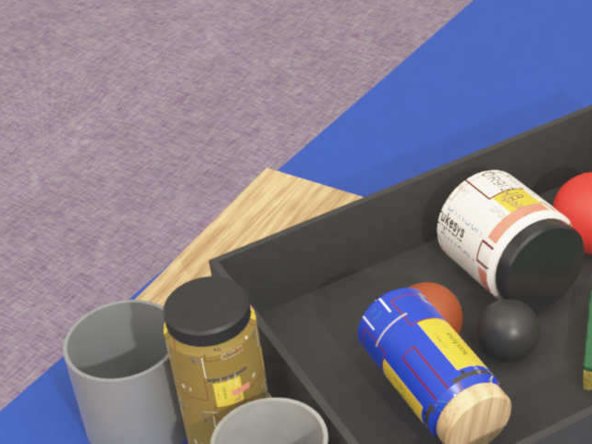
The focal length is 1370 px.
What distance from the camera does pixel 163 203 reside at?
235.6 centimetres

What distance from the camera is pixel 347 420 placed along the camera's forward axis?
1049 mm

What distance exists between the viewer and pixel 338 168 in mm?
1307

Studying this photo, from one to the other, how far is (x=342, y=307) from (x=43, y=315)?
43.43 inches

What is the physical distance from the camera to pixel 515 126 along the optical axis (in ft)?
4.370

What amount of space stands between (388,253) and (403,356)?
215 millimetres

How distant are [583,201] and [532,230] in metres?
0.086

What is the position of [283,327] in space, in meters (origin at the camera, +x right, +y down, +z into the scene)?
(-0.010, 0.088, 1.137)

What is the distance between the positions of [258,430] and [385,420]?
0.119 m

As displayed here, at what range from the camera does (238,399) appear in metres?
0.973

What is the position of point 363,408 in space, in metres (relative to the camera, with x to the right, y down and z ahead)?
(0.052, 0.144, 1.057)

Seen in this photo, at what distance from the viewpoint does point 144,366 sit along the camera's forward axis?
1.099 m

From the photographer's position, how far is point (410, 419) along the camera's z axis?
41.07 inches

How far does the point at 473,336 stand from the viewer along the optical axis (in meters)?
1.106
